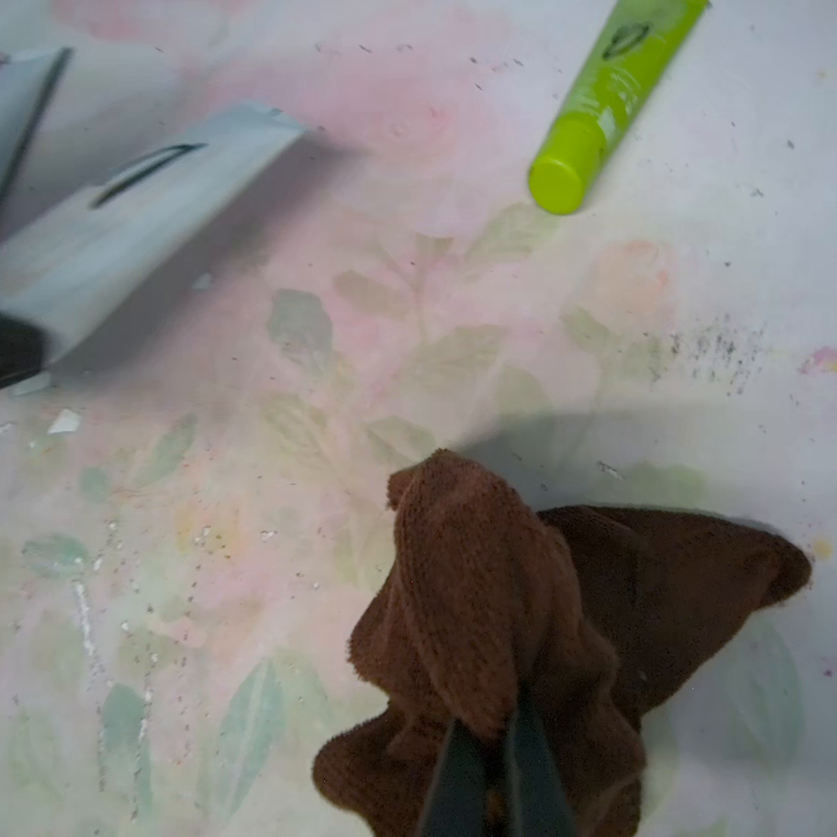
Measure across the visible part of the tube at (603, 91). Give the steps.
True span ≈ 3.3 cm
Edge pixels: (578, 75), (637, 112)
Span in the image = √((637 - 578)² + (112 - 75)²) = 70 px
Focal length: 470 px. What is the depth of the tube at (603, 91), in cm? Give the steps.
Depth = focal length × true span / span in the image = 470 × 3.3 / 70 = 22.2 cm
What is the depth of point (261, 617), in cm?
19.6
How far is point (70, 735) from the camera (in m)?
0.193
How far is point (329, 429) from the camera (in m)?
0.216
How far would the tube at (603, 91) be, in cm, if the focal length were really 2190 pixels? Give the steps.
Depth = focal length × true span / span in the image = 2190 × 3.3 / 70 = 103.2 cm
